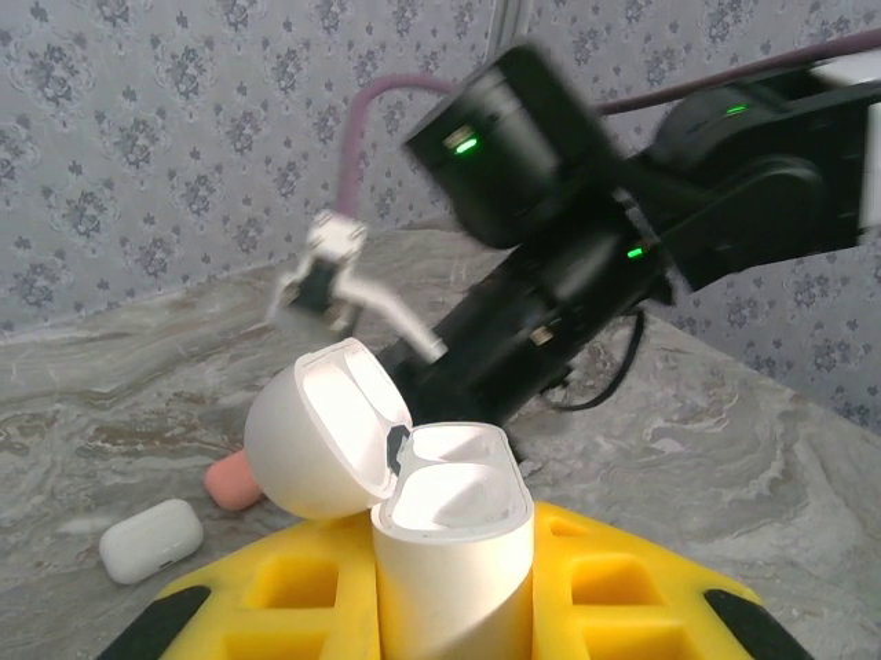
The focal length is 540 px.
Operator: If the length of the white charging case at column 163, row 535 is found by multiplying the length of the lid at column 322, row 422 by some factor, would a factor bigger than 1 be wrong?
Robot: no
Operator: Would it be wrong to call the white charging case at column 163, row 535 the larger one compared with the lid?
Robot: no
